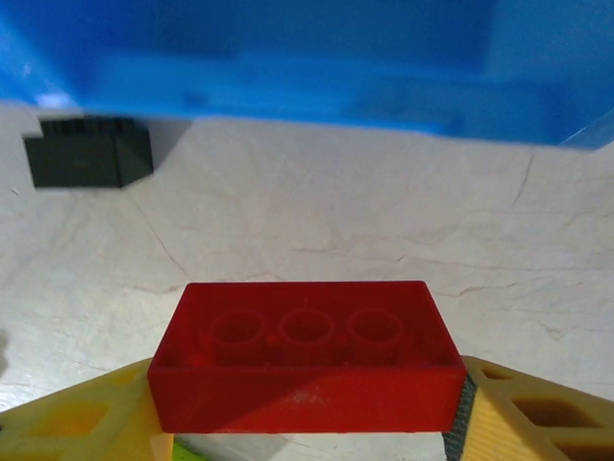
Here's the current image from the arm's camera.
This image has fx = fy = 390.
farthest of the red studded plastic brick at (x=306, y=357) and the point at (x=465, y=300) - the point at (x=465, y=300)
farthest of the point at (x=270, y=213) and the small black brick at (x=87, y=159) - the point at (x=270, y=213)
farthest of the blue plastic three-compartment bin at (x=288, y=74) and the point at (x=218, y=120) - the point at (x=218, y=120)
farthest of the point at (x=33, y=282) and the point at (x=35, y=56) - the point at (x=33, y=282)
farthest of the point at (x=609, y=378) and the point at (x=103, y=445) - the point at (x=609, y=378)
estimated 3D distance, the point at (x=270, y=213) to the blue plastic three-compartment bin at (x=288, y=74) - 7.7 centimeters
